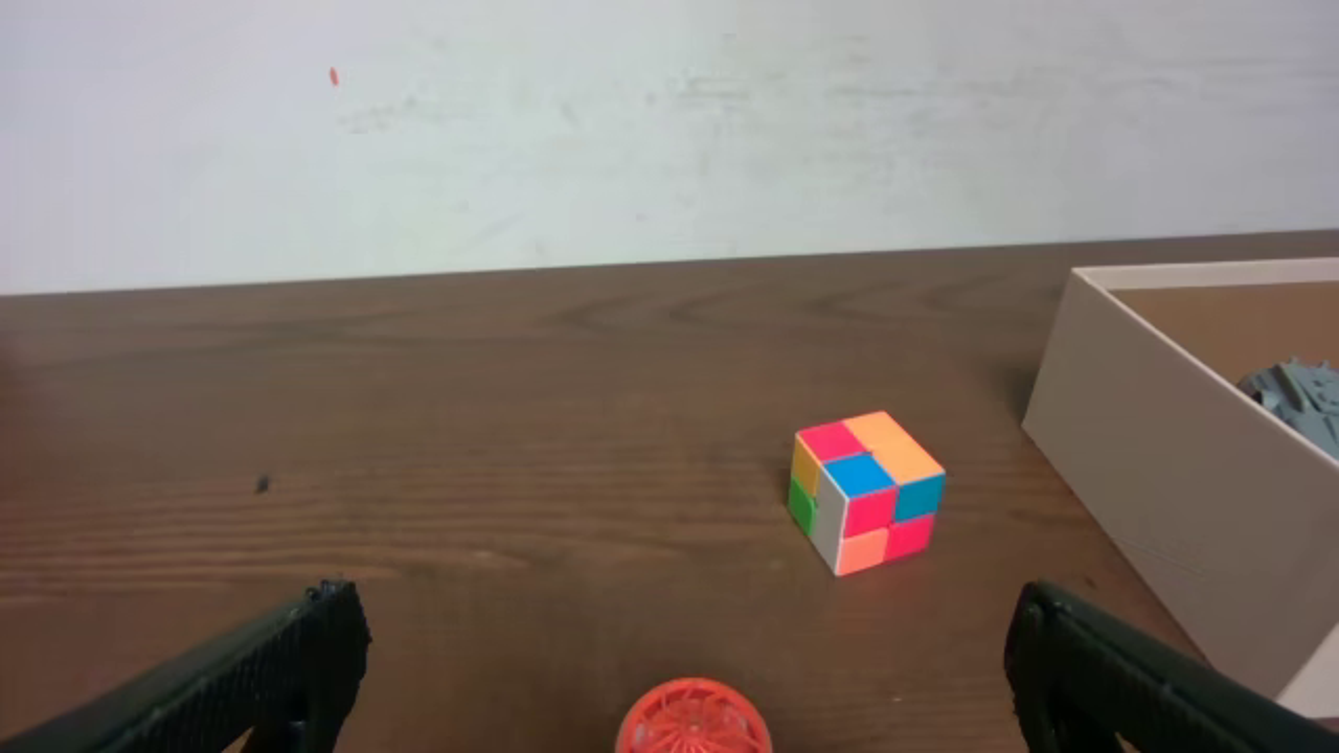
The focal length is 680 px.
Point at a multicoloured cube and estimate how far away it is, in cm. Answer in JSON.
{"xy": [867, 480], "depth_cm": 29.1}
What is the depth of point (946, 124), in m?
0.567
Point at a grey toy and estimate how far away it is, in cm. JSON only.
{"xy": [1294, 388], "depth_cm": 30.8}
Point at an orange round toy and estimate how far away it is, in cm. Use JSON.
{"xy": [691, 718], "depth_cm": 22.9}
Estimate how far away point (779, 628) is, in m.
0.289
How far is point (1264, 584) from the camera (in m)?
0.240
